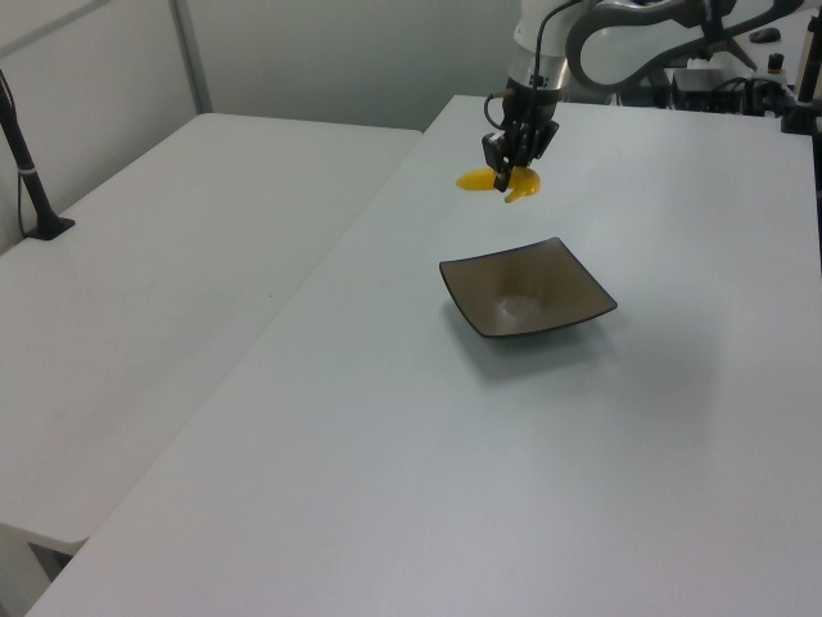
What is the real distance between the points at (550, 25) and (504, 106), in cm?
14.4
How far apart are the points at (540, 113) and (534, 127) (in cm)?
5.2
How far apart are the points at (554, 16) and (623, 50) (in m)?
0.127
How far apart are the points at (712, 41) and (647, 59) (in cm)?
7.0
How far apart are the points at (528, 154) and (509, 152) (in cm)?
4.0
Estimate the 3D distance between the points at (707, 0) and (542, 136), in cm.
35.3
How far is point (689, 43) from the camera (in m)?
0.879
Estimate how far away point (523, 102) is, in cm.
107.0
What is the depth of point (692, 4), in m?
0.856
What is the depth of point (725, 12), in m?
0.851
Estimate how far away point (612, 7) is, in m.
0.908
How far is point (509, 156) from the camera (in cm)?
114.2
